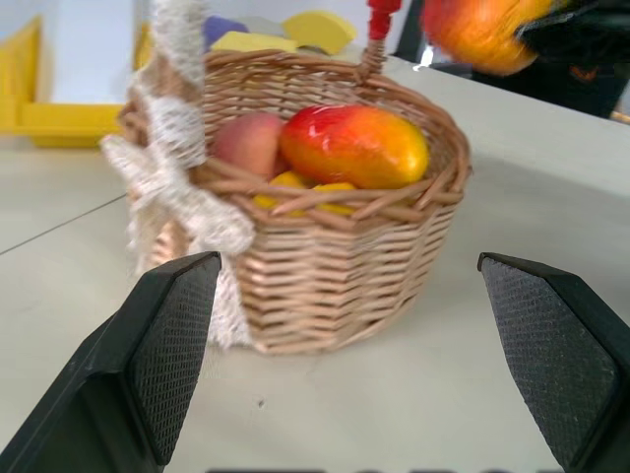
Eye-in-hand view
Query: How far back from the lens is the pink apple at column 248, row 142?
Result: 273 mm.
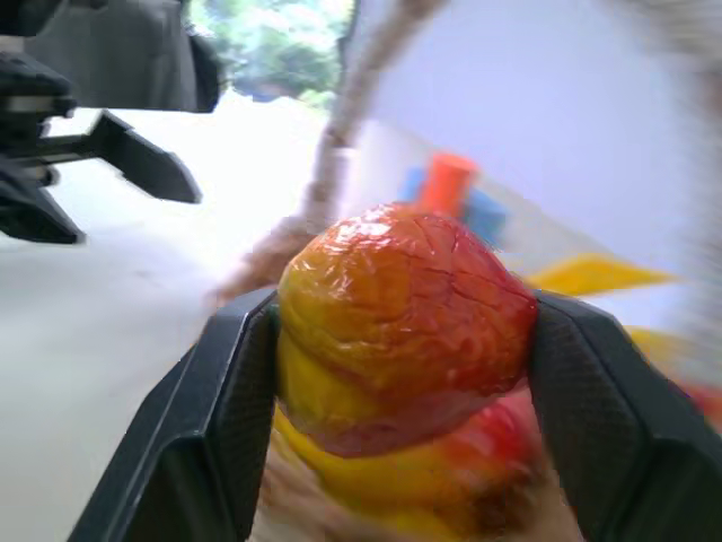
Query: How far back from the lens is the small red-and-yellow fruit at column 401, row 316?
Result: 74 mm.
